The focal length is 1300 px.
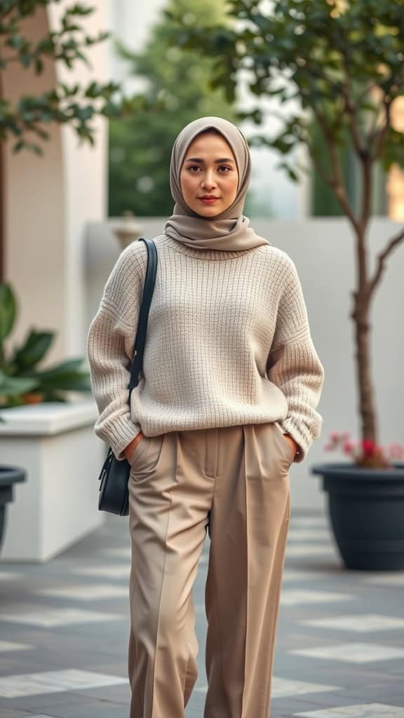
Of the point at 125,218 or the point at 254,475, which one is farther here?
the point at 125,218

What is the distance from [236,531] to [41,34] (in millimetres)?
6825

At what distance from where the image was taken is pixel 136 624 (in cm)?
315

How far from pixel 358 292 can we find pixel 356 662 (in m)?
3.16

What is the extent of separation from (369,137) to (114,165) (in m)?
44.6

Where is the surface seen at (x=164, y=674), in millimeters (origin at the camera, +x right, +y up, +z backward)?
(-90, -760, -3125)

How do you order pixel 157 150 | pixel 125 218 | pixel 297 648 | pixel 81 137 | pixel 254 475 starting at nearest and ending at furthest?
pixel 254 475
pixel 297 648
pixel 81 137
pixel 125 218
pixel 157 150

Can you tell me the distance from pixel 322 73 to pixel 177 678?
5240 mm

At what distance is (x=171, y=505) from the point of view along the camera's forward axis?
3.24 meters

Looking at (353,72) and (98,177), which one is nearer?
(353,72)

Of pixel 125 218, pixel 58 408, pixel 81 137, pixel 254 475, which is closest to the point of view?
pixel 254 475

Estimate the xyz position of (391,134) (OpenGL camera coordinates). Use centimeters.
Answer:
(116, 138, -799)

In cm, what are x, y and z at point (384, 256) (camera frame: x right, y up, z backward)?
(109, 61, -776)

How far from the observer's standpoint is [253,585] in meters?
3.33

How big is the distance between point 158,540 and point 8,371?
6.31 m

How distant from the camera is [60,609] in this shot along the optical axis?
6.23 meters

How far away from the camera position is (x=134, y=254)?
3.38 m

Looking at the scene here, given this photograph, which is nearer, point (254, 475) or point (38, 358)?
point (254, 475)

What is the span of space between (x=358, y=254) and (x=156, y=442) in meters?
4.69

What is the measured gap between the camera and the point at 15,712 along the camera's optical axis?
414cm

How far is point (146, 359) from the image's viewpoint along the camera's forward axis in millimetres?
3373

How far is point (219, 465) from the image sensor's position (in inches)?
129

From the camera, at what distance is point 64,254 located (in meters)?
10.2
